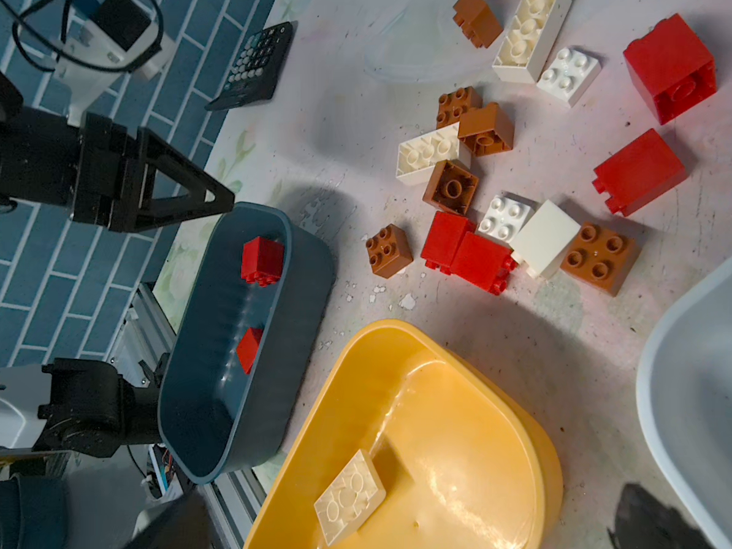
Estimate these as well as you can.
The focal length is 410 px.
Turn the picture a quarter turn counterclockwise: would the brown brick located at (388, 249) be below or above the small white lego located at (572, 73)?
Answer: Below.
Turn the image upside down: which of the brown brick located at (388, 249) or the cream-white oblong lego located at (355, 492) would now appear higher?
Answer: The cream-white oblong lego.
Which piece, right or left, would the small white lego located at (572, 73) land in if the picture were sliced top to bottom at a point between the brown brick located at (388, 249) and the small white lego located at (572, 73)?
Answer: Right.
